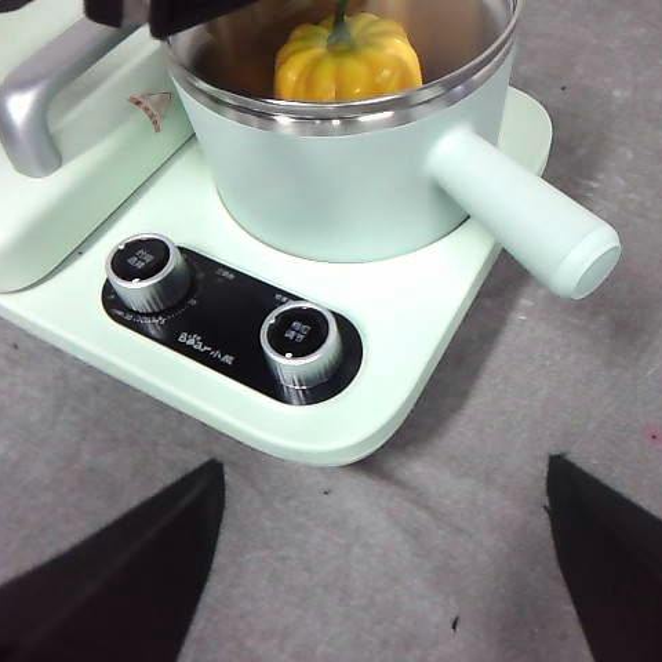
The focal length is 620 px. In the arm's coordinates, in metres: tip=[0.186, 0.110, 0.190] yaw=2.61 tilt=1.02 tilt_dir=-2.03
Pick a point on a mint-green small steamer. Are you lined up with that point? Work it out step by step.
Mint-green small steamer: pixel (346, 178)
Spot straight below the gripper: (425, 648)
Error right in the picture ≈ -0.023 m
Error up in the picture ≈ 0.155 m
Picture right, in the arm's axes = (cos(yaw), sin(yaw)) = (cos(2.61), sin(2.61)) = (-0.862, 0.507)
Picture up, in the arm's axes = (-sin(yaw), cos(yaw)) = (-0.507, -0.862)
Move = error right × picture right + error up × picture up = -0.023 × (-0.862, 0.507) + 0.155 × (-0.507, -0.862) = (-0.059, -0.145) m
Goal = tip + move = (0.186, 0.110) + (-0.059, -0.145) = (0.127, -0.035) m
Distance to move = √((-0.059)² + (-0.145)²) = 0.157 m
Lined up (within 0.02 m)? 0.157 ≥ 0.02, so no
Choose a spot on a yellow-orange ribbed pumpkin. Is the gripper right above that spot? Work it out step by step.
Yellow-orange ribbed pumpkin: pixel (346, 58)
Spot straight below the gripper: (425, 648)
Error right in the picture ≈ -0.025 m
Error up in the picture ≈ 0.243 m
Picture right, in the arm's axes = (cos(yaw), sin(yaw)) = (cos(2.61), sin(2.61)) = (-0.862, 0.507)
Picture up, in the arm's axes = (-sin(yaw), cos(yaw)) = (-0.507, -0.862)
Move = error right × picture right + error up × picture up = -0.025 × (-0.862, 0.507) + 0.243 × (-0.507, -0.862) = (-0.102, -0.222) m
Goal = tip + move = (0.186, 0.110) + (-0.102, -0.222) = (0.084, -0.112) m
Distance to move = √((-0.102)² + (-0.222)²) = 0.244 m
Lined up (within 0.02 m)? 0.244 ≥ 0.02, so no
